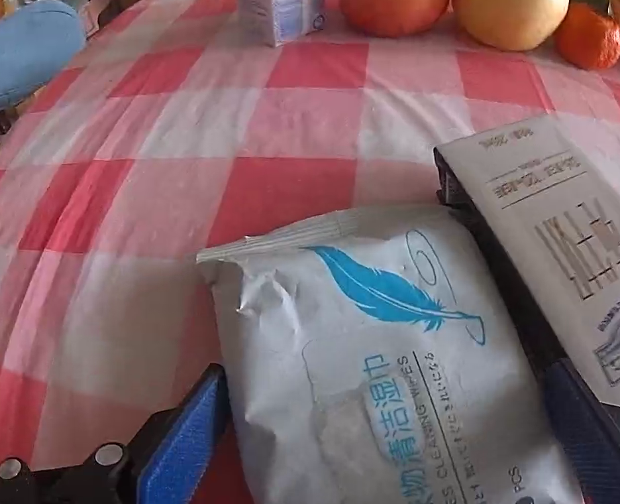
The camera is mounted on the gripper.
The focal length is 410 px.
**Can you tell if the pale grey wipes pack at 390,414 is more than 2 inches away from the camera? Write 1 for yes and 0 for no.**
1

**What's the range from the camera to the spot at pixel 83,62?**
11.0 inches.

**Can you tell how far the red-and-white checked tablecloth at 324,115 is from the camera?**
7.8 inches.

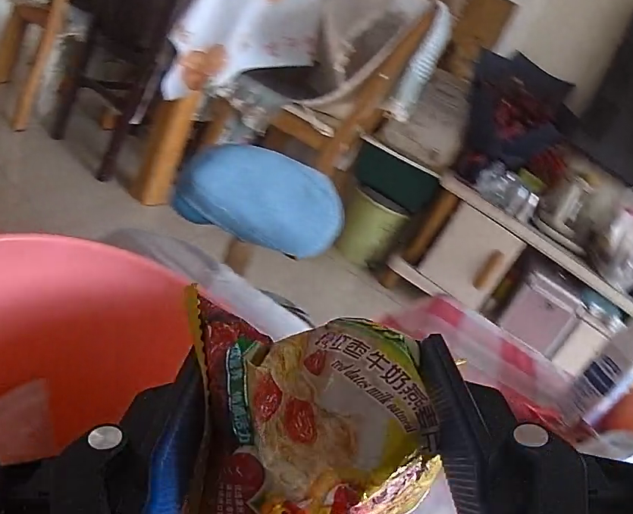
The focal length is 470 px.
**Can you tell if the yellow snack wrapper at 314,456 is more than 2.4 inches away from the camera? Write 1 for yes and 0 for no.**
1

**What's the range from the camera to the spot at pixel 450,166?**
61.1 inches.

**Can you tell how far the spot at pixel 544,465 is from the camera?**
2.6 inches.

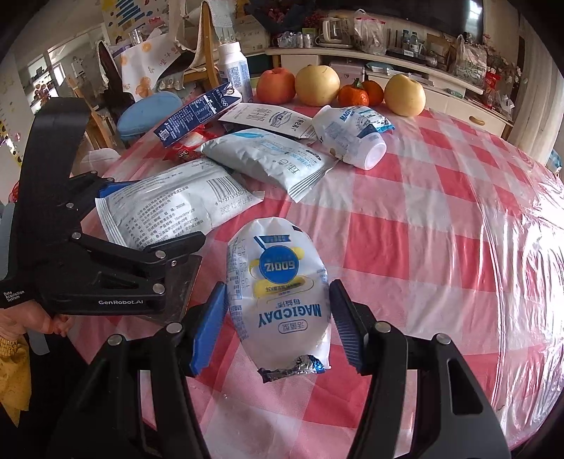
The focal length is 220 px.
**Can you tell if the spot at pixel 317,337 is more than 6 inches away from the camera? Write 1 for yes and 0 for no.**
0

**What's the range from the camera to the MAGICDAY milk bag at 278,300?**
4.2 inches.

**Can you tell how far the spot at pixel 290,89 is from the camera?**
13.0 inches.

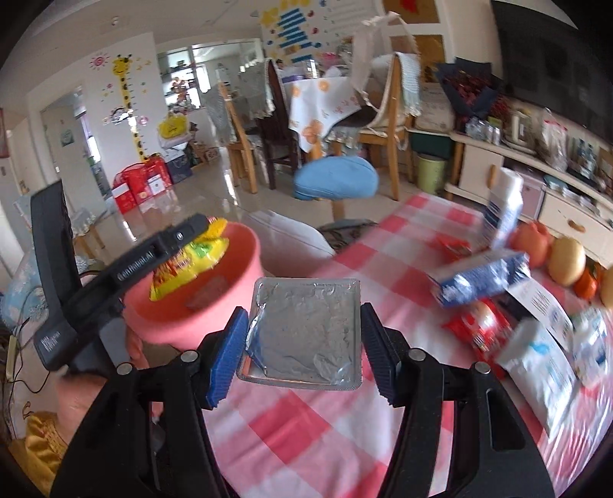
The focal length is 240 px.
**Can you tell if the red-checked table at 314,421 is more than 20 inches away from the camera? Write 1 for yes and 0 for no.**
0

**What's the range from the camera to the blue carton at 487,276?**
7.9 inches.

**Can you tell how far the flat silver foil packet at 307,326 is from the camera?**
4.3 inches.

